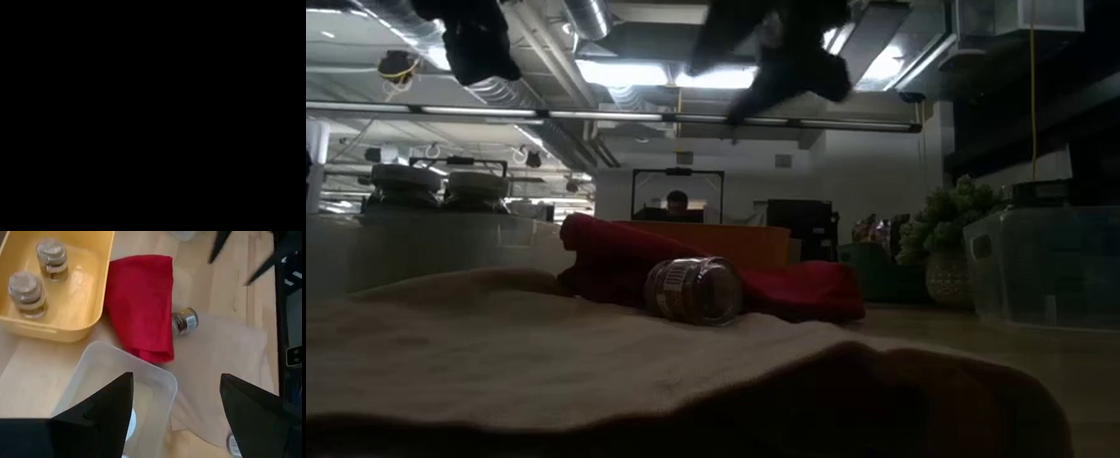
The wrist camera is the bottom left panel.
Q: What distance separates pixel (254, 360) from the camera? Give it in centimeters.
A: 40.7 centimeters or so.
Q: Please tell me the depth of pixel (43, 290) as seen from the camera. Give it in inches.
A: 11.0 inches or so.
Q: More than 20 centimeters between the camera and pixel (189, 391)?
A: Yes
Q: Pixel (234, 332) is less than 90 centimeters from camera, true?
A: Yes
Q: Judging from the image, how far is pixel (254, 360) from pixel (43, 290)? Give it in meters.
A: Roughly 0.391 meters in a straight line.
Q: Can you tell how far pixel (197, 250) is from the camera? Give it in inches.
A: Maybe 18.6 inches.
